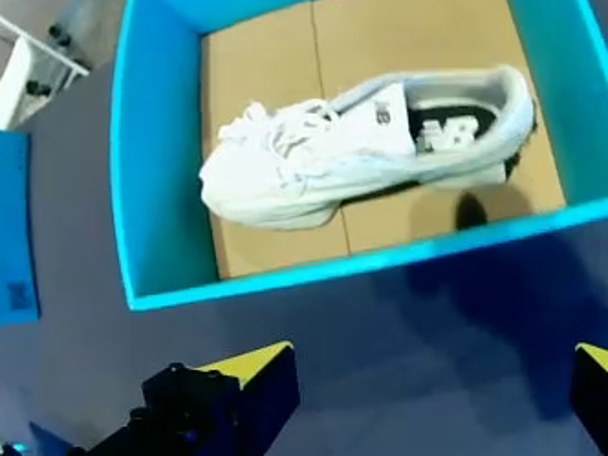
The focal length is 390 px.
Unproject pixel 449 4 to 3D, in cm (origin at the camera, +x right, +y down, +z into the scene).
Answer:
(13.6, -23.5, 33.3)

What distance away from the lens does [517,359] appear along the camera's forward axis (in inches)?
12.23

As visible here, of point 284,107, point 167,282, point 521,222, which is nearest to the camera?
point 521,222

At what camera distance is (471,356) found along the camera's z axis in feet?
1.067

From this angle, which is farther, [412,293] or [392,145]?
[412,293]

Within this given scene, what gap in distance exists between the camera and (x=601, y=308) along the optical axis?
28.3 centimetres

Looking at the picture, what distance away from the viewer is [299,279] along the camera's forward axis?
0.231 m

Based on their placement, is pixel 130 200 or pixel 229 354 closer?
pixel 130 200

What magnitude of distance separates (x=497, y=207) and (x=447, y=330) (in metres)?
0.125

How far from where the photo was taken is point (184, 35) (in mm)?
388

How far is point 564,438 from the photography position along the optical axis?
0.290m

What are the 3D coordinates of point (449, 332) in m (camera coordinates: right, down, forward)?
(0.131, 0.100, 0.332)

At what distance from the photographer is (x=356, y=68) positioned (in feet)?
1.188

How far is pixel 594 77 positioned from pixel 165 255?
36.3 centimetres

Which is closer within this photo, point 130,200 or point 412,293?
point 130,200

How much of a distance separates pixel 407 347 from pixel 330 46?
31.1 centimetres

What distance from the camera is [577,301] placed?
292mm

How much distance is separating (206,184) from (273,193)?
2.94 inches

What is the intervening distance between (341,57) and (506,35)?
17.2cm

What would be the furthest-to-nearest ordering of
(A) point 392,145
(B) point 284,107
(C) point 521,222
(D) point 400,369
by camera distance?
(B) point 284,107
(D) point 400,369
(A) point 392,145
(C) point 521,222

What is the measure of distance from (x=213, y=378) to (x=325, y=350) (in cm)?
29.8

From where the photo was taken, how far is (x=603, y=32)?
28.1cm

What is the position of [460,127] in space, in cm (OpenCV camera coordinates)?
(12.6, -8.4, 29.0)
